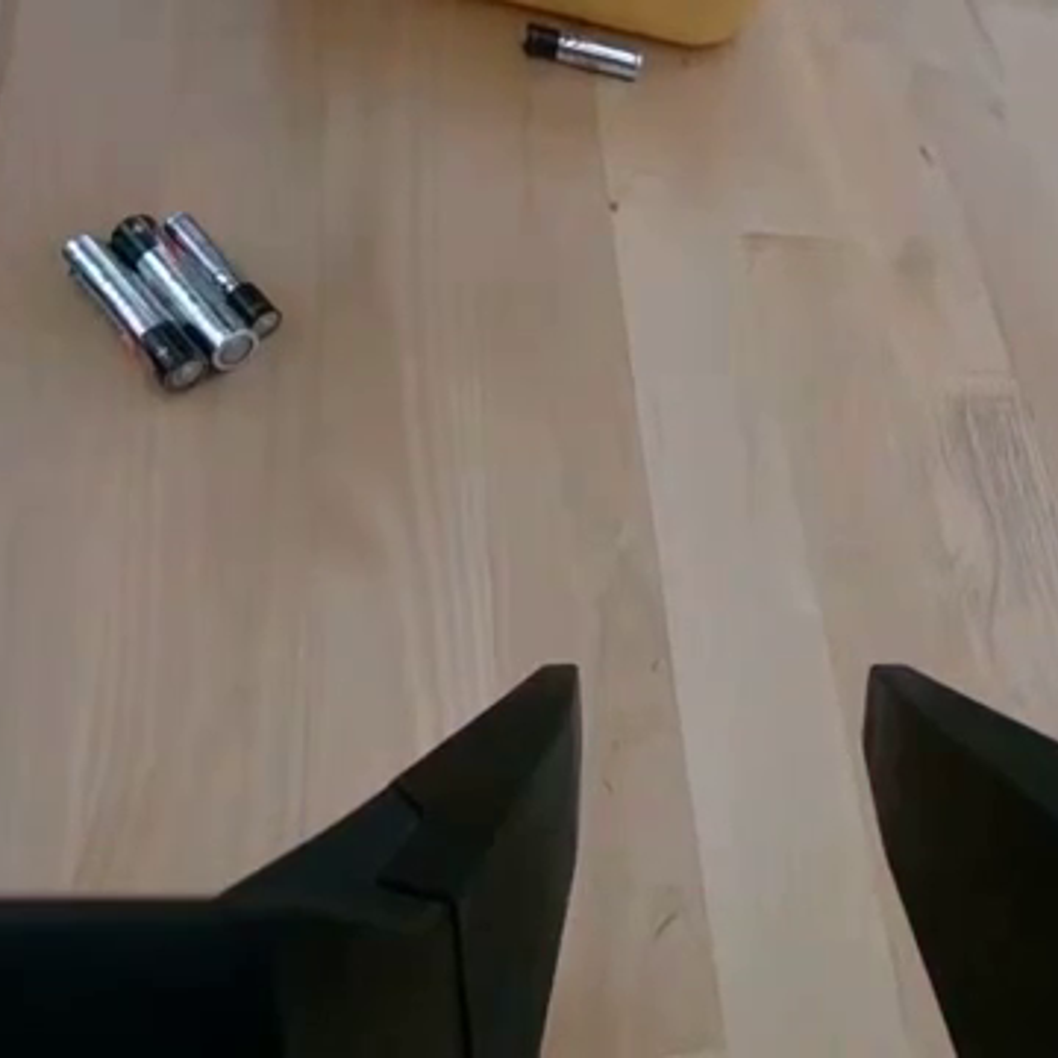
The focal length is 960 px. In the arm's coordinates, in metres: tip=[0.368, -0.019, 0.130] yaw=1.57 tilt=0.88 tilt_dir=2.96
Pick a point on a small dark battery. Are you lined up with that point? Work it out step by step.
Small dark battery: pixel (148, 327)
Spot straight below the gripper: (563, 885)
Error right in the picture ≈ -0.120 m
Error up in the picture ≈ 0.133 m
Picture right, in the arm's axes = (cos(yaw), sin(yaw)) = (cos(1.57), sin(1.57)) = (0.001, 1.000)
Picture up, in the arm's axes = (-sin(yaw), cos(yaw)) = (-1.000, 0.001)
Move = error right × picture right + error up × picture up = -0.120 × (0.001, 1.000) + 0.133 × (-1.000, 0.001) = (-0.133, -0.120) m
New position = tip + move = (0.368, -0.019) + (-0.133, -0.120) = (0.235, -0.139) m
Distance to move = √((-0.133)² + (-0.120)²) = 0.179 m
Lined up (within 0.02 m)? 0.179 ≥ 0.02, so no
